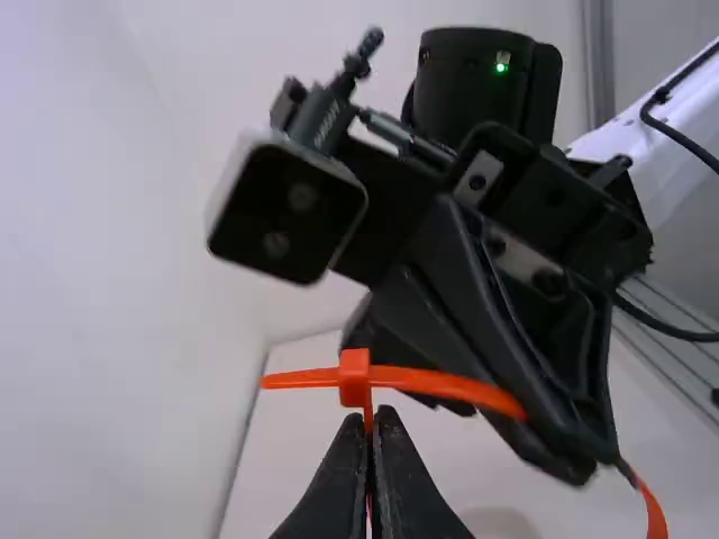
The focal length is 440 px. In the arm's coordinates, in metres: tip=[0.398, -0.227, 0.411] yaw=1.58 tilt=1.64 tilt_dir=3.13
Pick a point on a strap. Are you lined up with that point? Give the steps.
Strap: pixel (449, 389)
Going straight down, the gripper lands at: (371, 432)
Error right in the picture: about 0.019 m
Error up in the picture: about 0.000 m
Picture right, in the arm's axes = (cos(yaw), sin(yaw)) = (cos(1.58), sin(1.58)) = (-0.009, 1.000)
Picture up, in the arm's axes = (-sin(yaw), cos(yaw)) = (-1.000, -0.009)
Move = error right * picture right + error up * picture up = 0.019 * (-0.009, 1.000) + 0.000 * (-1.000, -0.009) = (0.000, 0.019) m
New position = tip + move = (0.398, -0.227) + (0.000, 0.019) = (0.398, -0.208) m
Distance to move = sqrt(0.000^2 + 0.019^2) = 0.019 m
Lined up (within 0.02 m)? 0.019 < 0.02, so yes
